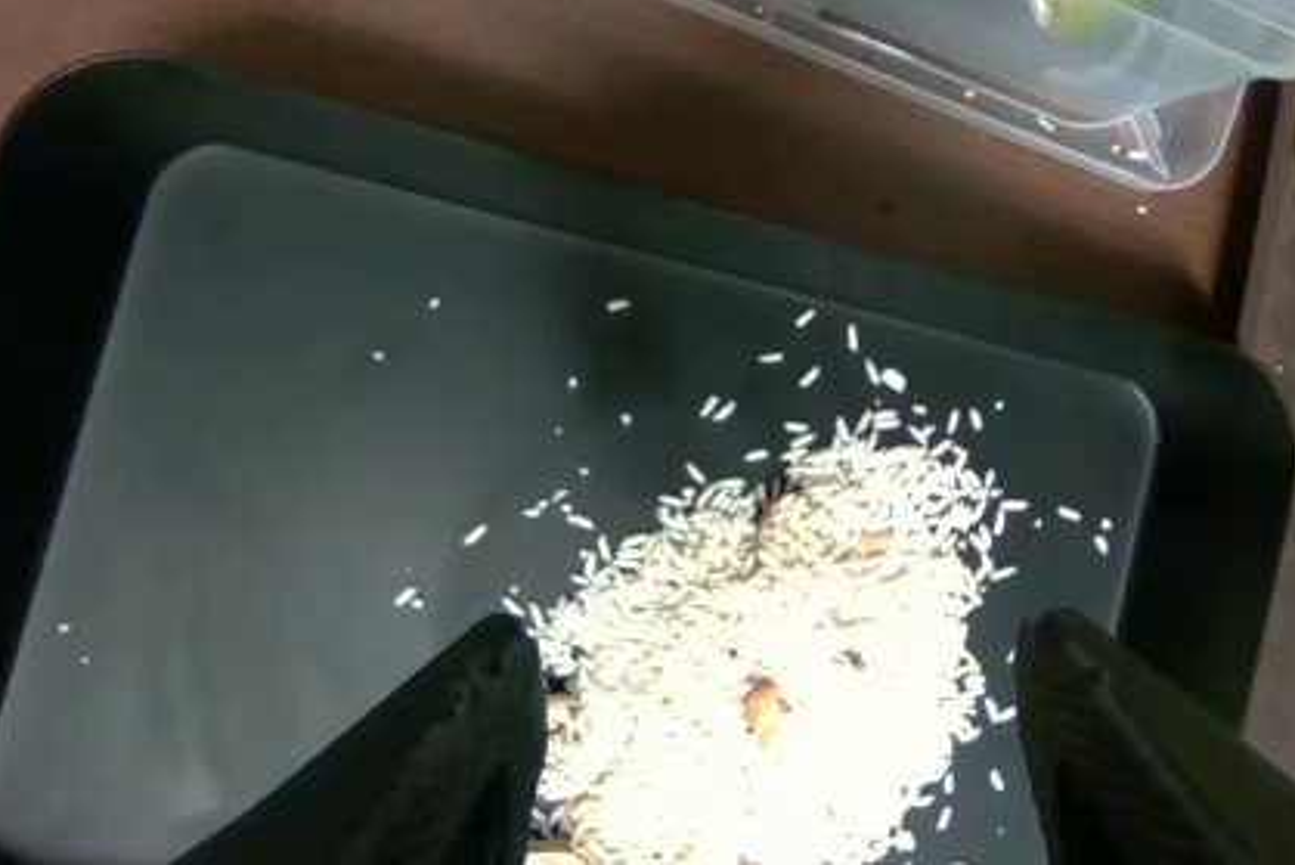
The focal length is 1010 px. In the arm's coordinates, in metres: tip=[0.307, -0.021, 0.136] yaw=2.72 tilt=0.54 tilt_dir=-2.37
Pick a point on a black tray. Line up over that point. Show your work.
Black tray: pixel (193, 475)
Spot straight below the gripper: (630, 480)
Gap right in the picture ≈ -0.094 m
Gap up in the picture ≈ 0.003 m
Picture right, in the arm's axes = (cos(yaw), sin(yaw)) = (cos(2.72), sin(2.72)) = (-0.912, 0.409)
Picture up, in the arm's axes = (-sin(yaw), cos(yaw)) = (-0.409, -0.912)
Move = gap right * picture right + gap up * picture up = -0.094 * (-0.912, 0.409) + 0.003 * (-0.409, -0.912) = (0.085, -0.041) m
Goal = tip + move = (0.307, -0.021) + (0.085, -0.041) = (0.392, -0.062) m
Length of the move = sqrt(0.085^2 + (-0.041)^2) = 0.094 m
Already lined up (within 0.02 m)? 0.094 >= 0.02, so no
